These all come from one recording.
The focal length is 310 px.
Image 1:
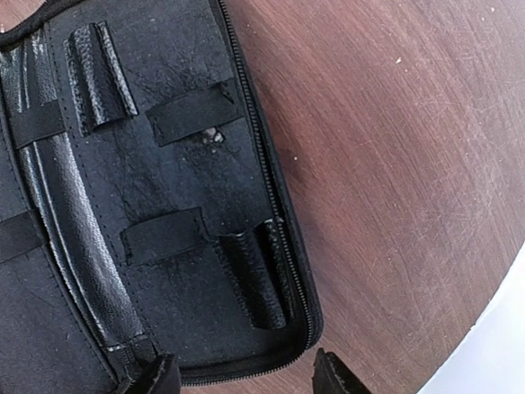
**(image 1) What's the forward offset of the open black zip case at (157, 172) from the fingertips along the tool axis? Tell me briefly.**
It's 6.7 cm.

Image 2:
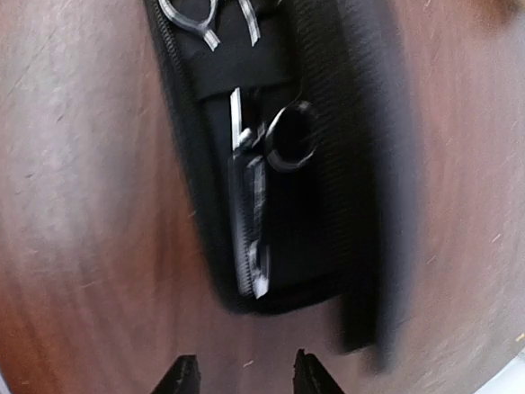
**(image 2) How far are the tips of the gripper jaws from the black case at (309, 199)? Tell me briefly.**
Around 8.0 cm, I'd say.

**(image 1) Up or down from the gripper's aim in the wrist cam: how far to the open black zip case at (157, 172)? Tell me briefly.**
Go 4.7 cm up.

